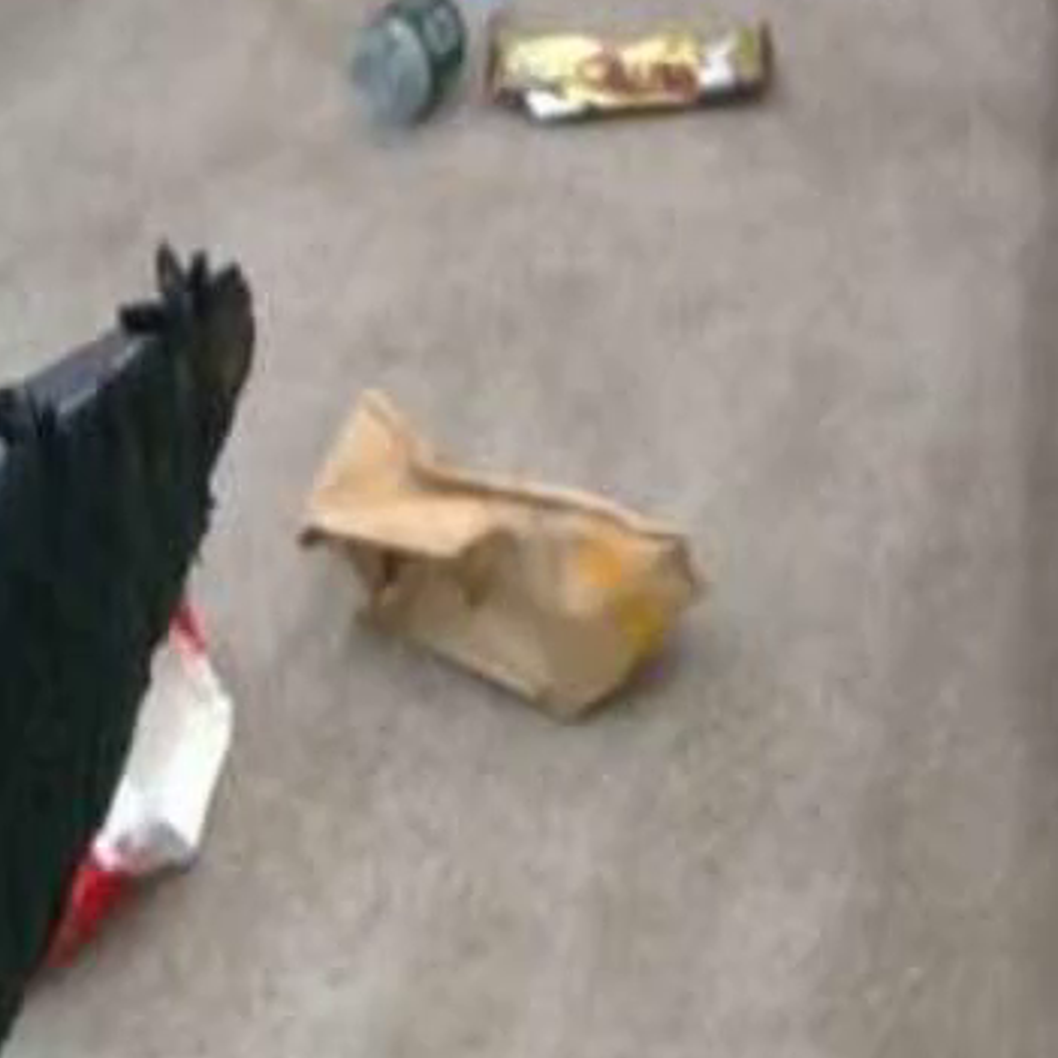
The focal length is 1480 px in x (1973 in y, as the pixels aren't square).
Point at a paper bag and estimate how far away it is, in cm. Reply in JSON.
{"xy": [498, 580], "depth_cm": 66.3}
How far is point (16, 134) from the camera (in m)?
1.10
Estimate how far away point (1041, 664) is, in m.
0.68
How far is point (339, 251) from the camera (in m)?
0.96
